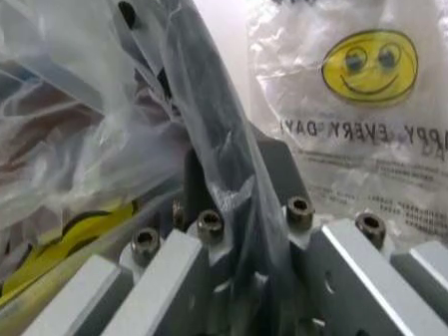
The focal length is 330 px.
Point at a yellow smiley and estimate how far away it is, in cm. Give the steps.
Position in the image: (369, 68)
Endpoints: (322, 67), (417, 67)
Size in pixels = 417 - 322 = 95 px
Real size ~ 10.2 cm
Depth = focal length * real size / size in pixels = 330 * 10.2 / 95 = 35.4 cm
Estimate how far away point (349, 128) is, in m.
0.389
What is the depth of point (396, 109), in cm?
34.8
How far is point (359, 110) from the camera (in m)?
0.379
